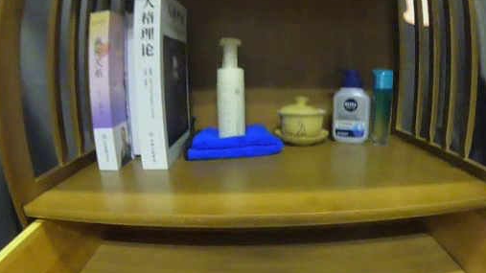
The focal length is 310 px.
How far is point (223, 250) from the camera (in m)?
0.390
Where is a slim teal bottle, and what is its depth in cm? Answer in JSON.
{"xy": [381, 76], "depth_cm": 45.9}
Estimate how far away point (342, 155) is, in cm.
43.9
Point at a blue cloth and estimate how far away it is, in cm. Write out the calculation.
Location: (254, 143)
Edge pixels: (190, 146), (277, 138)
Apparent size = √((277 - 190)² + (146 - 138)²) = 87 px
True size ≈ 12.1 cm
Distance from the camera = focal length · true size / apparent size = 310 · 12.1 / 87 = 43.1 cm
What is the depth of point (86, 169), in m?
0.372
